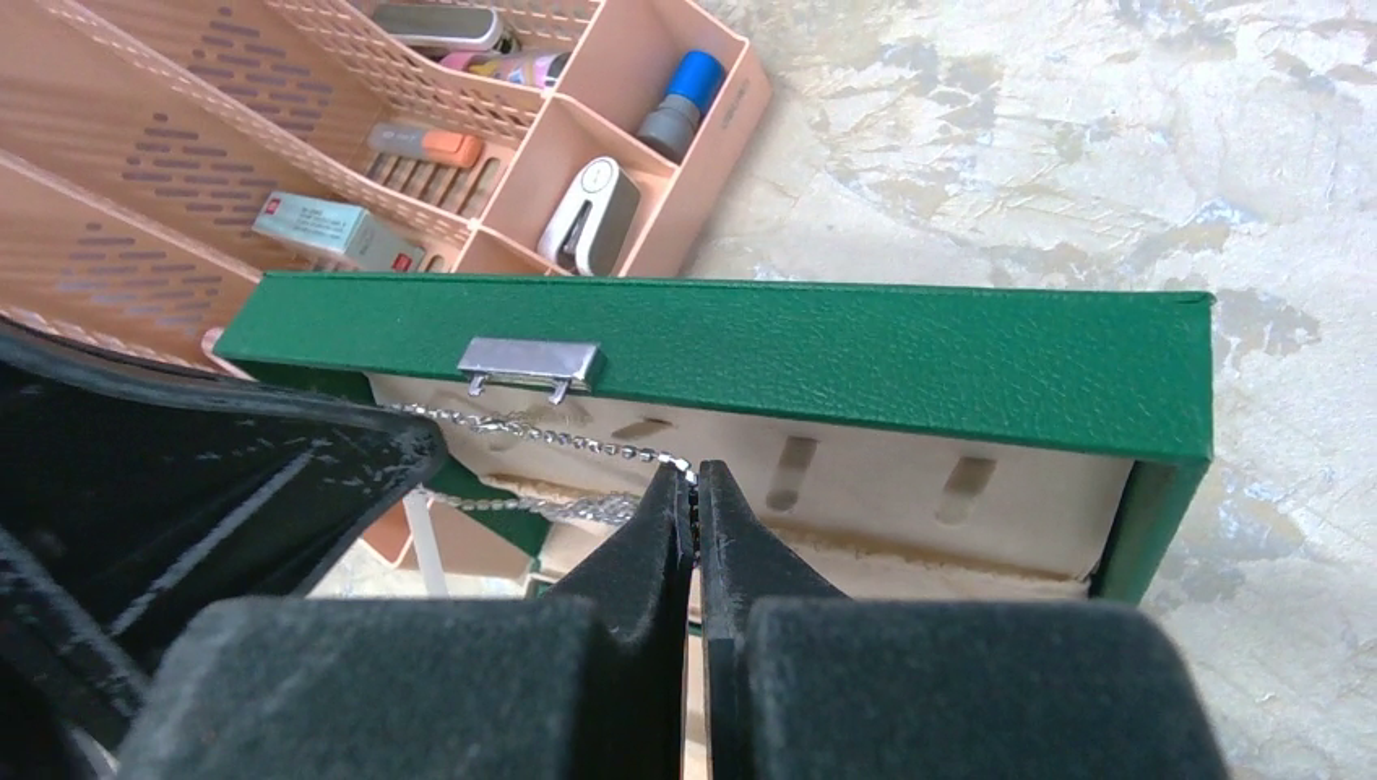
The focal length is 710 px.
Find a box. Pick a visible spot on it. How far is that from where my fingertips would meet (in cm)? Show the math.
Where the fingertips would meet: at (694, 474), depth: about 15.0 cm
Box: at (327, 228), depth: about 46.0 cm
Ahead = object depth - fingertip depth = 46.0 - 15.0 = 31.0 cm
Right of the fingertips: about -24.5 cm
Down from the fingertips: about -12.9 cm
Distance = sqrt(ahead^2 + right^2 + down^2) = sqrt(31.0^2 + (-24.5)^2 + (-12.9)^2) = 41.6 cm
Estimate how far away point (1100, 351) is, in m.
0.104
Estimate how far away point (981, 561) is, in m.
0.192
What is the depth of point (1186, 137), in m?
0.316
